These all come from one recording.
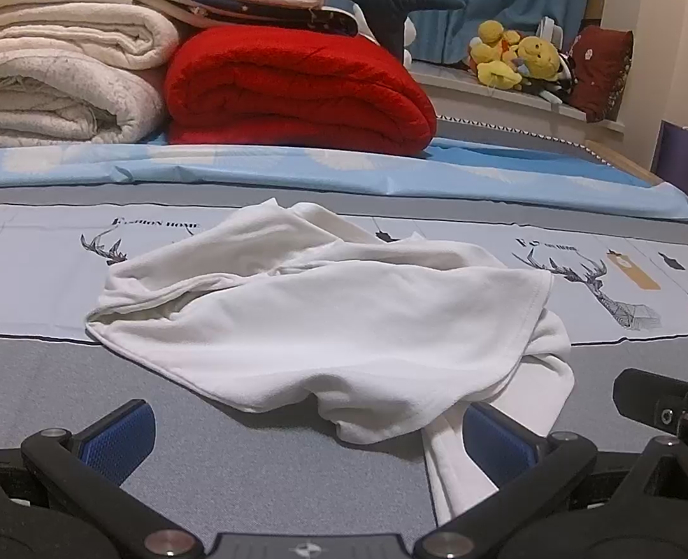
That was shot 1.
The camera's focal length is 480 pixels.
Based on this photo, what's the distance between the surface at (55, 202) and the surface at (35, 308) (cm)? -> 29.4 cm
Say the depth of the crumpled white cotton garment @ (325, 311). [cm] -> 45.4 cm
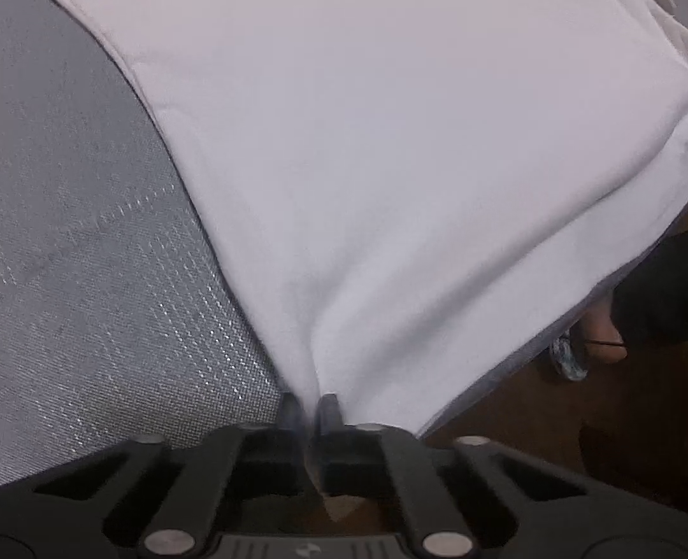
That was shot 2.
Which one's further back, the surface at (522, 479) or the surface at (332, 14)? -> the surface at (332, 14)
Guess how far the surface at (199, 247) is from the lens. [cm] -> 19.4 cm
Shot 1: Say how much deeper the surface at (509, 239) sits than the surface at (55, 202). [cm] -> 11.1 cm
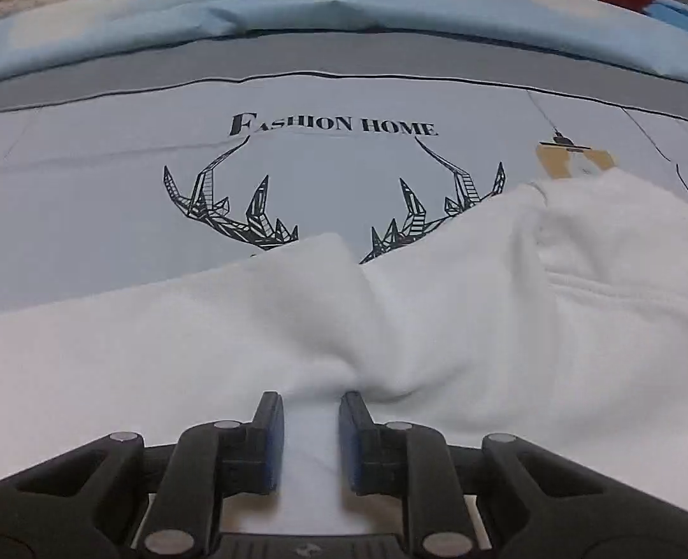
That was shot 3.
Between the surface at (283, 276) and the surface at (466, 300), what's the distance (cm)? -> 7.5 cm
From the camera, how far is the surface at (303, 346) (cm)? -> 17.4 cm
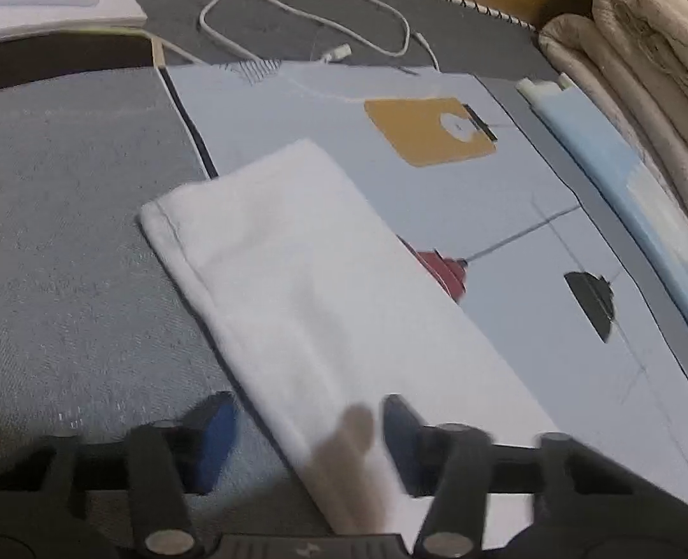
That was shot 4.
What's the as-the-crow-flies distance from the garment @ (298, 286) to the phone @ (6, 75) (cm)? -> 20.4 cm
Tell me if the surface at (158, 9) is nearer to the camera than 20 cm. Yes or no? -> no
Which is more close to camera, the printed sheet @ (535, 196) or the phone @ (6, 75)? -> the phone
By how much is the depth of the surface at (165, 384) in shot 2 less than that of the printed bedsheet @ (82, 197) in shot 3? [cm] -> 5.9 cm
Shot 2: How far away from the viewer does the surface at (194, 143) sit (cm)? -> 19.7 cm
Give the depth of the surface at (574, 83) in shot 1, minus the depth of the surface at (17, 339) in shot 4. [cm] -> 143.1 cm
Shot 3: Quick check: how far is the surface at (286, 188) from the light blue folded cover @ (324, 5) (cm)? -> 24.5 cm
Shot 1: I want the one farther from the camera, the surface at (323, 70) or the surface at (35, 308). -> the surface at (323, 70)
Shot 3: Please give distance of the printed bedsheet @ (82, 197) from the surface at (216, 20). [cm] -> 23.2 cm
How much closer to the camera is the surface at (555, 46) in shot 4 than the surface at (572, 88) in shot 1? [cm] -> 97.0 cm
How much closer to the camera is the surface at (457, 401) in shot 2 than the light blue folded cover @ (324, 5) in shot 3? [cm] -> 20.5 cm
